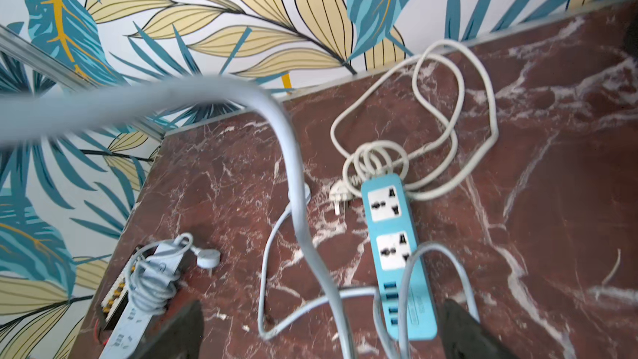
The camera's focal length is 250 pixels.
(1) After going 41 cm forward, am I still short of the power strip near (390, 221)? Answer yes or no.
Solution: No.
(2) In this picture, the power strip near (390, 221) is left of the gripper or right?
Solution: I'm going with right.
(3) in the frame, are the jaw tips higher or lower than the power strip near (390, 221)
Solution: The jaw tips are lower in the frame.
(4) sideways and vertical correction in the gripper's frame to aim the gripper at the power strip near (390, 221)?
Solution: You'd move 7.9 cm right and 8.8 cm down.
